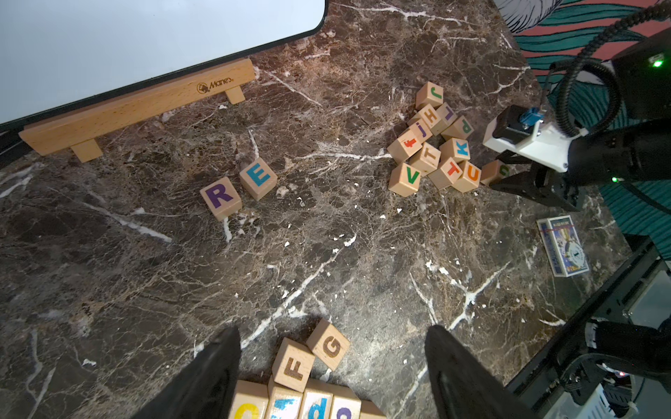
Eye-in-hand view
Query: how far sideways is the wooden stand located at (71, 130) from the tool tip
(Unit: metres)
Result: 0.207 m to the left
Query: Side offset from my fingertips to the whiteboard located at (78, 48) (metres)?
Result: 0.192 m to the left
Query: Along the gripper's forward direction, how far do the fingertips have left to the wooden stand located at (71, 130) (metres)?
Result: 0.130 m
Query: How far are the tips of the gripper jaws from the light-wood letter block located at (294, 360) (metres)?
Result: 0.155 m
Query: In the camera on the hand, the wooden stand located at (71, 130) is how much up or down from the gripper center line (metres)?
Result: 0.052 m up
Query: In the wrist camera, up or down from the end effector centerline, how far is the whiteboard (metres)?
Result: 0.106 m up
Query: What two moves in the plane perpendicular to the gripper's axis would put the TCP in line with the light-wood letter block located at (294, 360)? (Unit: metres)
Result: 0.033 m to the left, 0.134 m down
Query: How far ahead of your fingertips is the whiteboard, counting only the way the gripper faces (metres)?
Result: 0.147 m
